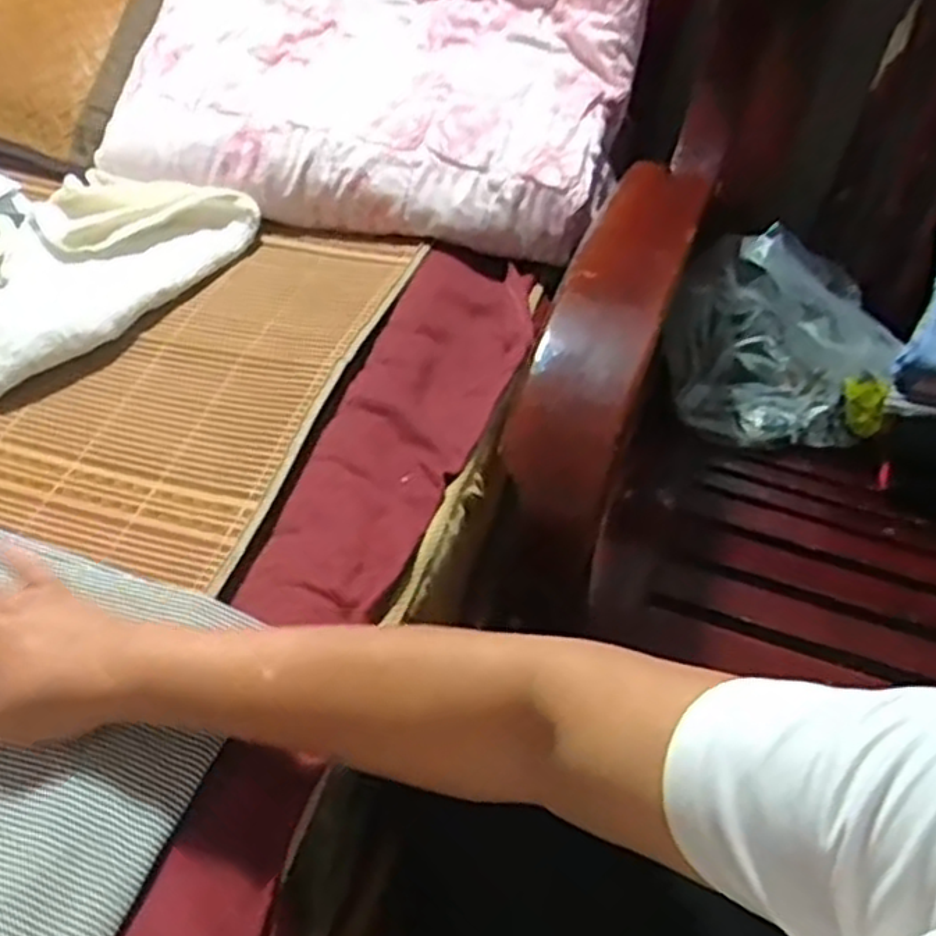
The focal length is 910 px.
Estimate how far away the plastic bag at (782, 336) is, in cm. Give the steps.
Edges: (662, 345), (903, 345)
Actual span ≈ 22.9 cm
Span in the image = 903 − 662 = 241 px
Distance = focal length × actual span ÷ span in the image = 910 × 22.9 ÷ 241 = 86.5 cm
